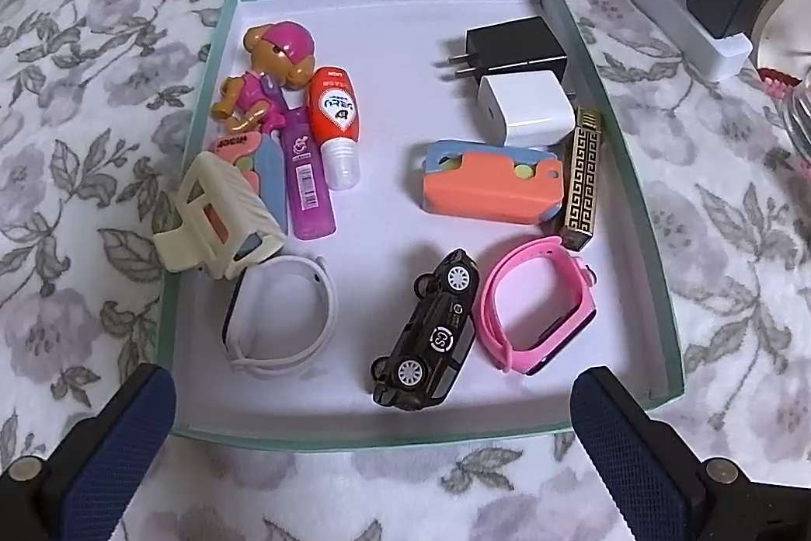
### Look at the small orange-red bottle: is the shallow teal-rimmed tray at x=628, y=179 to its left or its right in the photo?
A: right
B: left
A

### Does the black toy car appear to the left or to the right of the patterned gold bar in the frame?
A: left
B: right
A

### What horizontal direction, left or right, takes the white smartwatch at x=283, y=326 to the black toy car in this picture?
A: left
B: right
B

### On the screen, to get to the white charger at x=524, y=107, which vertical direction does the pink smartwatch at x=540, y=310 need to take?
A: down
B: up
B

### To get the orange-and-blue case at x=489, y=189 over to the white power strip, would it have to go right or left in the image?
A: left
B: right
B

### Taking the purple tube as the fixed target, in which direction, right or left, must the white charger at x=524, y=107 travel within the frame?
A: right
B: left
B

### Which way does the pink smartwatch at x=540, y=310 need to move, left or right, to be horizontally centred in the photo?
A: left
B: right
A

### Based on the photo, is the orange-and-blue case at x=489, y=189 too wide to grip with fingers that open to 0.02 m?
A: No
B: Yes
B

